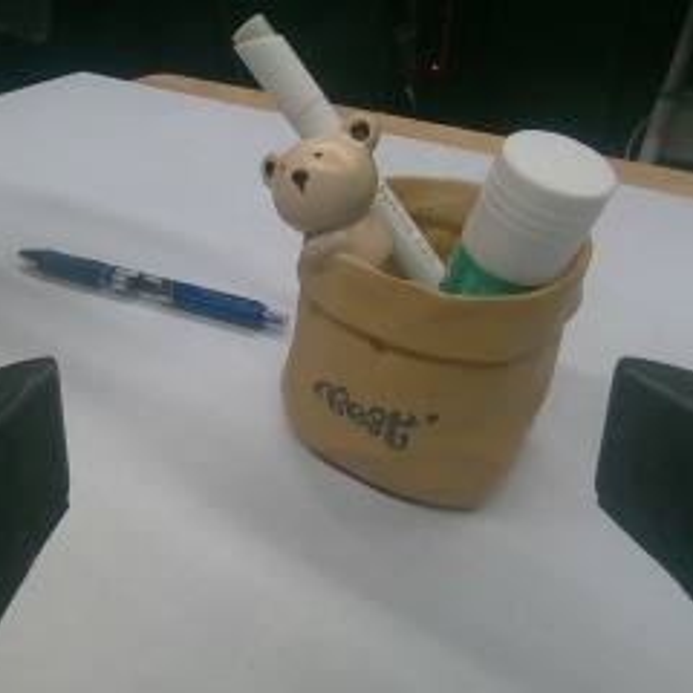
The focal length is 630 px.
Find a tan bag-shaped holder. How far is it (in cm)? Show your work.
Position in the image: (420, 365)
Opposite edges: (297, 333), (549, 381)
Apparent span = sqrt((549 - 297)^2 + (381 - 333)^2) = 257 px
True span ≈ 7.1 cm
Distance from the camera = focal length * true span / apparent span = 630 * 7.1 / 257 = 17.4 cm
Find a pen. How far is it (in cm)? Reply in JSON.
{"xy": [194, 298], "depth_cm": 27.7}
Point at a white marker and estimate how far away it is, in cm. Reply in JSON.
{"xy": [264, 50], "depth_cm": 17.1}
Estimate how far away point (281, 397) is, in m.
0.235
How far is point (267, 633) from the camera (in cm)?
16.2
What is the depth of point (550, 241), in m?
0.147
